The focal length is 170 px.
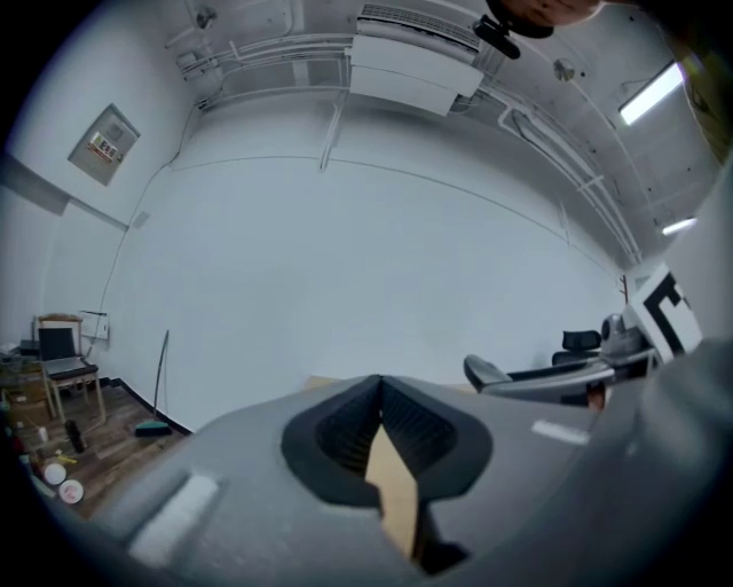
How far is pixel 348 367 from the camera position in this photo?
2.825 ft

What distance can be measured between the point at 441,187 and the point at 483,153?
0.921 metres

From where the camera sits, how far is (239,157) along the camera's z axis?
37.97 inches

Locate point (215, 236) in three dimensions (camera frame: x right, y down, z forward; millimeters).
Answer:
(-1011, -352, 866)

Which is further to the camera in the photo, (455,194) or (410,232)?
(455,194)

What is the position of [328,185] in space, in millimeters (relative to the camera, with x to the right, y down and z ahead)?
(-289, -693, 1009)

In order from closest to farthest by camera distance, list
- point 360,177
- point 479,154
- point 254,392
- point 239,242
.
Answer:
1. point 254,392
2. point 239,242
3. point 360,177
4. point 479,154

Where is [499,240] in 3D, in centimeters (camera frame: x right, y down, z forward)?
(97.9, -39.2, 112.7)

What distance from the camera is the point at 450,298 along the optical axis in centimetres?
99.3

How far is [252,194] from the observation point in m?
0.939

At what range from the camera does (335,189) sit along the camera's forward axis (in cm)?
101.0

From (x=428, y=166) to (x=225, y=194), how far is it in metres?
1.536

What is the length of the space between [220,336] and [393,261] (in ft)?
3.602

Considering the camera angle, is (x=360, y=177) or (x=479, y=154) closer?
(x=360, y=177)

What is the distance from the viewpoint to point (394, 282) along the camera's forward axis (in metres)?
0.963

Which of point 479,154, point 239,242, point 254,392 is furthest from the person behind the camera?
point 479,154

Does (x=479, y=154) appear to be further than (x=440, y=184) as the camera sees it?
Yes

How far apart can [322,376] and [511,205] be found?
1.987 m

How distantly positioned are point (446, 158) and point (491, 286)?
1.121m

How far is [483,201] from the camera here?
1.170 m

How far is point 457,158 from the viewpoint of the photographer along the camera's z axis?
4.004ft

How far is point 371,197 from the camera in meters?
1.032

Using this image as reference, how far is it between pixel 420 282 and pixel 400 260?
0.174 metres
